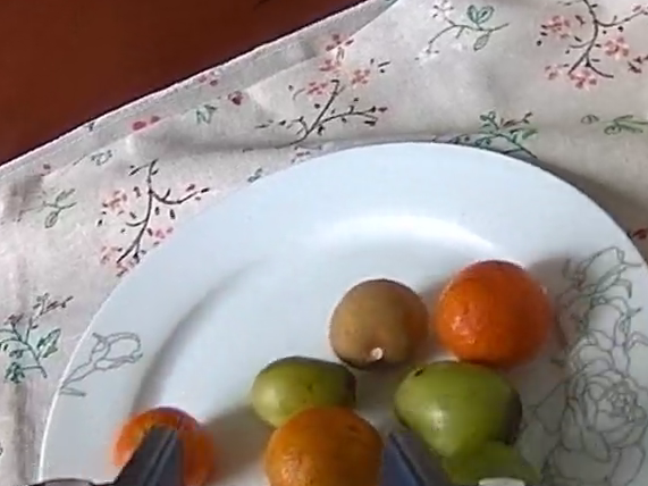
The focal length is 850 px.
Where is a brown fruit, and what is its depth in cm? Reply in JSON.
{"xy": [377, 324], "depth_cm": 24.7}
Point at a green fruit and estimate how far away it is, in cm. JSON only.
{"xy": [295, 385], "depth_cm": 24.3}
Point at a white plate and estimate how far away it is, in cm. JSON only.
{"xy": [244, 287], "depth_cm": 30.4}
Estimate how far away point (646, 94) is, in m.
0.292
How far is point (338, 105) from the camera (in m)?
0.357
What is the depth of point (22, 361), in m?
0.331
